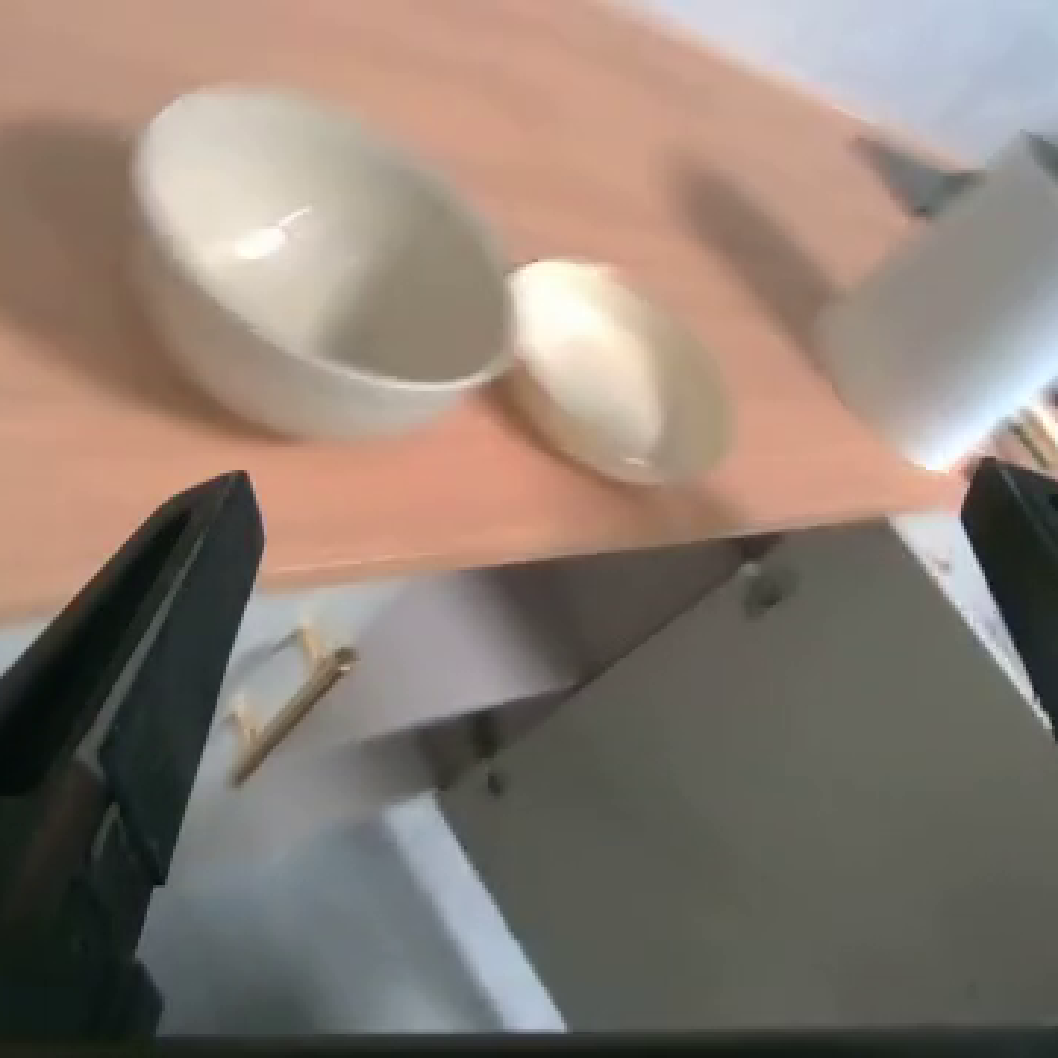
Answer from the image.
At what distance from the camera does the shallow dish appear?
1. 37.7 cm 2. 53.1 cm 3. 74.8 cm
2
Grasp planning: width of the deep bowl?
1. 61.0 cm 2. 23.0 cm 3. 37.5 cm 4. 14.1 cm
4
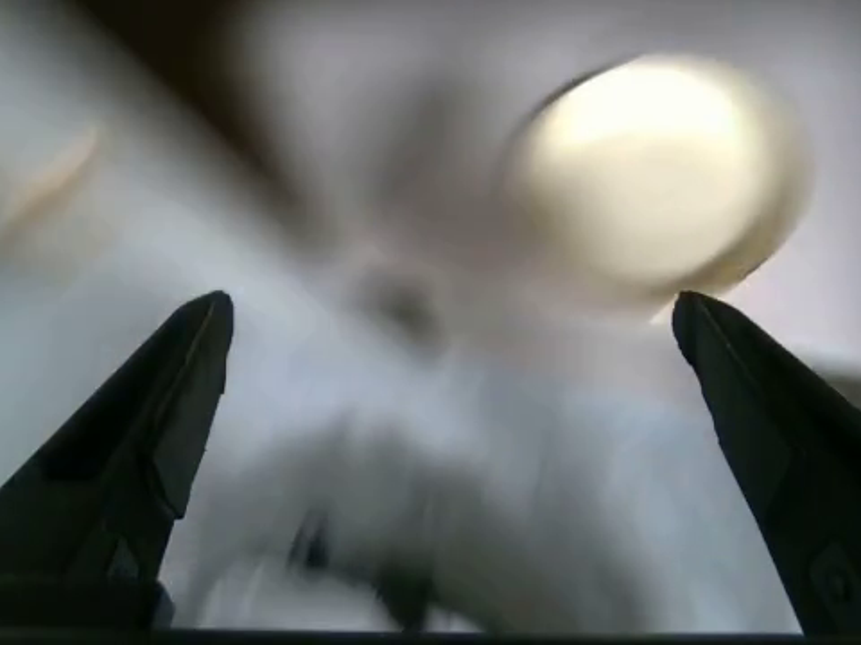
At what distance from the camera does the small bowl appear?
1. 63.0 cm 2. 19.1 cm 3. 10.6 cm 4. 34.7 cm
4
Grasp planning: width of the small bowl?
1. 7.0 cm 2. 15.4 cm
2
